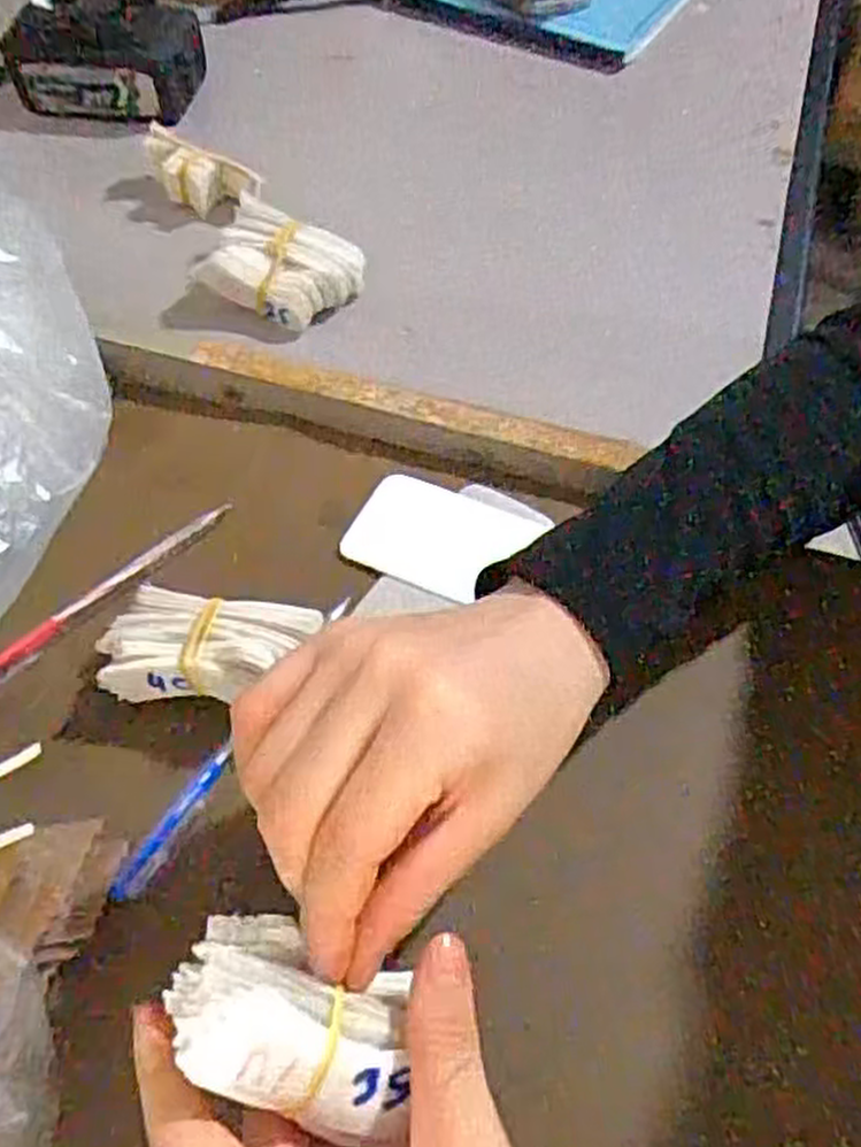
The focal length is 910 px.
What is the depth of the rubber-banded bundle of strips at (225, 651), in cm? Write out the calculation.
Edges: (96, 682), (324, 616)
Real size ≈ 9.1 cm
Size in pixels = √((324 − 96)² + (682 − 616)²) = 237 px
Distance from the camera = focal length × real size / size in pixels = 910 × 9.1 / 237 = 34.9 cm
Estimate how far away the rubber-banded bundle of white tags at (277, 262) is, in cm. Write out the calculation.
Edges: (221, 231), (358, 297)
Real size ≈ 8.1 cm
Size in pixels = √((358 − 221)² + (297 − 231)²) = 152 px
Distance from the camera = focal length × real size / size in pixels = 910 × 8.1 / 152 = 48.5 cm
